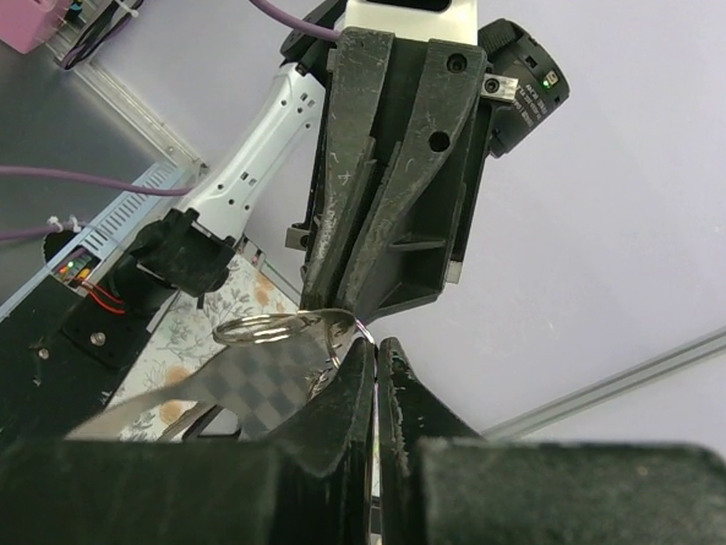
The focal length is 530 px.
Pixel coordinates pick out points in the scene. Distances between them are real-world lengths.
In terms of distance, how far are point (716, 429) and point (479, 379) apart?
15.93 inches

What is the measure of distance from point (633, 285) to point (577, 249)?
4.97 inches

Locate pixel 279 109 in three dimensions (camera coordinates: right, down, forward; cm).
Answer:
(-8.4, -16.6, 54.5)

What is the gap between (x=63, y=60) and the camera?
720 mm

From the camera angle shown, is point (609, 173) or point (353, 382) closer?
point (353, 382)

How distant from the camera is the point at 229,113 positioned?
800mm

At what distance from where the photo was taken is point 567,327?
94.5 centimetres

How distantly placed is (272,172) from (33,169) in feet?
0.893

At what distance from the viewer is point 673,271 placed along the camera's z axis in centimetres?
85.4

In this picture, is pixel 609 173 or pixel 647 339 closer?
pixel 609 173

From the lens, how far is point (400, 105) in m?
0.196

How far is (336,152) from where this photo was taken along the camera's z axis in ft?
0.604

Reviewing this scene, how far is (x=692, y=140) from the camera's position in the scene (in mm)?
736

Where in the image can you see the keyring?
(266, 330)

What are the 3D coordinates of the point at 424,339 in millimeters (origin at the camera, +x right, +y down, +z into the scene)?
(117, 128, 1002)

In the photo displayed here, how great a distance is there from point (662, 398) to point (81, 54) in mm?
1073

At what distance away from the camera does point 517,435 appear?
1083 millimetres
